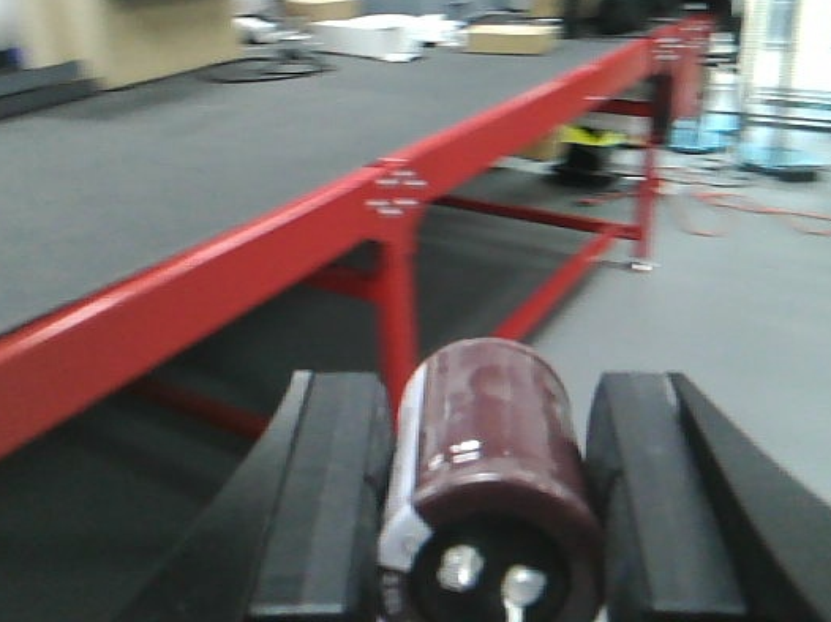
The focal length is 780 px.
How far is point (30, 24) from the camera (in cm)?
165.5
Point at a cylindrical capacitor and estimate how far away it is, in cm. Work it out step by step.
Position in the image: (498, 455)
Opposite edges: (391, 479), (585, 479)
Size in the image = 585 - 391 = 194 px
Actual size ≈ 2.5 cm
Depth = focal length × actual size / size in the image = 780 × 2.5 / 194 = 10.1 cm
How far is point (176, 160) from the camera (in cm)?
128.1
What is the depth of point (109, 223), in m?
1.065
